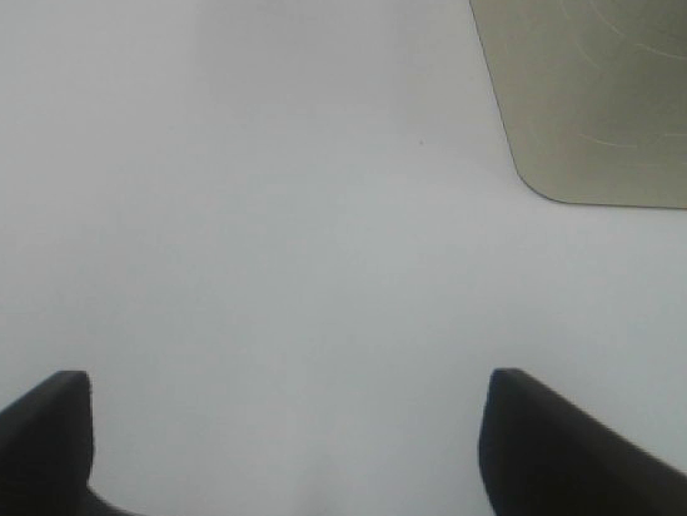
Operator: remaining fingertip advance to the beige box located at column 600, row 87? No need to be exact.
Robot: 25 cm.
